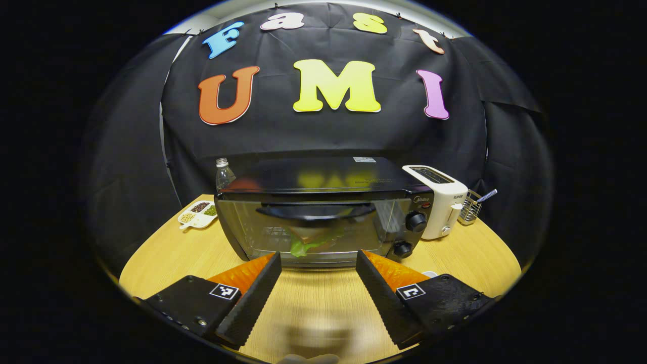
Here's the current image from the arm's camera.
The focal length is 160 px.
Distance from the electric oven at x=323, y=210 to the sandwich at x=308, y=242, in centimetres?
approximately 9.1 centimetres

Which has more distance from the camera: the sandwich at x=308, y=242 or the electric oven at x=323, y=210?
the sandwich

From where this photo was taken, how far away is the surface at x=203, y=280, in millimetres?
approximately 63 millimetres

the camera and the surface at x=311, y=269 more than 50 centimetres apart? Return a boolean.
false

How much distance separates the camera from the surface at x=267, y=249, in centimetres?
approximately 25.5 centimetres

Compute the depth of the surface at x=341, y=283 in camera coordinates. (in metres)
approximately 0.242 metres

